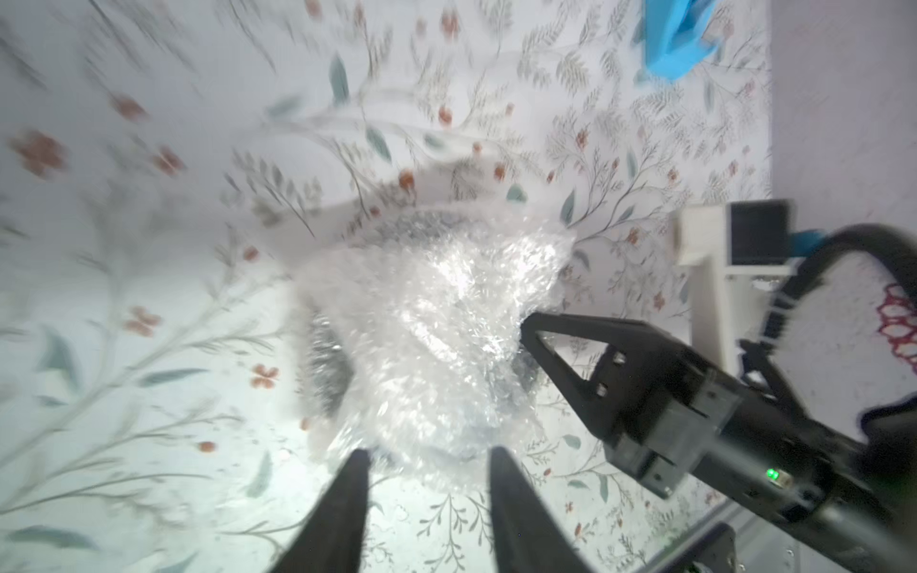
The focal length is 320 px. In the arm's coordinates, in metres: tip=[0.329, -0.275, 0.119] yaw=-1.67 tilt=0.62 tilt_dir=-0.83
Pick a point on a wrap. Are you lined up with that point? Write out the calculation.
Wrap: pixel (436, 337)
Where the gripper would land if it went straight down: (377, 386)
Error right in the image ≈ 0.032 m
Error up in the image ≈ 0.022 m
Image right, in the arm's axes = (cos(yaw), sin(yaw)) = (cos(-1.67), sin(-1.67)) = (-0.099, -0.995)
Image up, in the arm's axes = (-sin(yaw), cos(yaw)) = (0.995, -0.099)
Move = error right · image right + error up · image up = 0.032 · (-0.099, -0.995) + 0.022 · (0.995, -0.099) = (0.019, -0.034) m
Target = tip + move = (0.329, -0.275) + (0.019, -0.034) = (0.348, -0.309) m
Distance to move = √(0.019² + (-0.034)²) = 0.039 m
Lined up (within 0.02 m)? 0.039 ≥ 0.02, so no
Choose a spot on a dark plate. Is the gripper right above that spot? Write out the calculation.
Dark plate: pixel (325, 369)
Where the gripper would land if it went straight down: (377, 386)
Error right in the image ≈ -0.022 m
Error up in the image ≈ 0.005 m
Image right, in the arm's axes = (cos(yaw), sin(yaw)) = (cos(-1.67), sin(-1.67)) = (-0.099, -0.995)
Image up, in the arm's axes = (-sin(yaw), cos(yaw)) = (0.995, -0.099)
Move = error right · image right + error up · image up = -0.022 · (-0.099, -0.995) + 0.005 · (0.995, -0.099) = (0.007, 0.021) m
Target = tip + move = (0.329, -0.275) + (0.007, 0.021) = (0.336, -0.254) m
Distance to move = √(0.007² + 0.021²) = 0.022 m
Lined up (within 0.02 m)? 0.022 ≥ 0.02, so no
